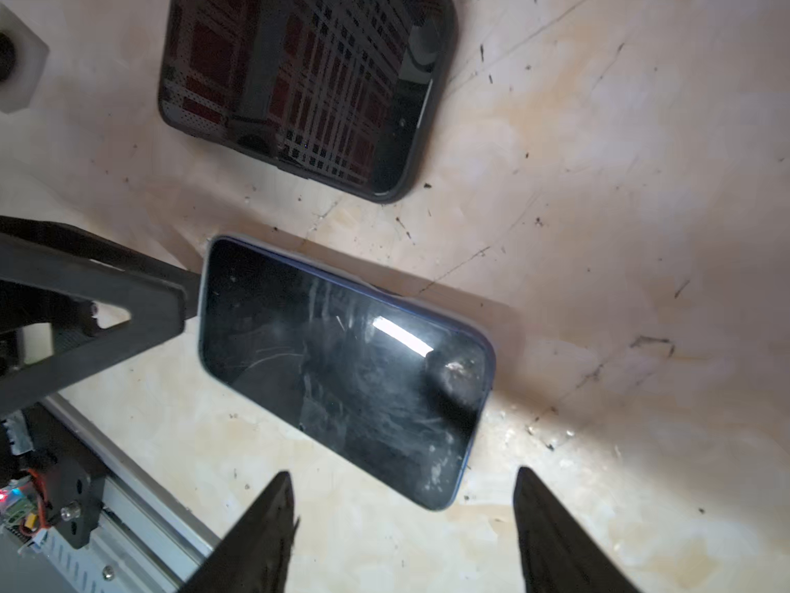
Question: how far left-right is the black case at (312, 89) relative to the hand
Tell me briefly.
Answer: Around 3.5 cm to the left.

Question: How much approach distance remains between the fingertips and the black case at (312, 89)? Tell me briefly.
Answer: Close to 10.5 cm.

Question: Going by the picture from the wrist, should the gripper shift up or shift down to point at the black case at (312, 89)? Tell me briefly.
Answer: Needs to go up.

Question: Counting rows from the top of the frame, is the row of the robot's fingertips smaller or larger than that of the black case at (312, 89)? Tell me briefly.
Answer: The row number is larger for the robot's fingertips.

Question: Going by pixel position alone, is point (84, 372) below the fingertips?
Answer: No.

